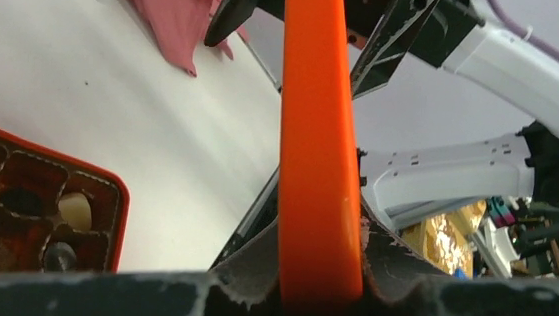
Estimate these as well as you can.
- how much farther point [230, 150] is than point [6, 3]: 168 mm
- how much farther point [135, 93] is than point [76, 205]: 142 mm
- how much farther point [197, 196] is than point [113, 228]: 156 mm
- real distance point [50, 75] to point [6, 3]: 76 mm
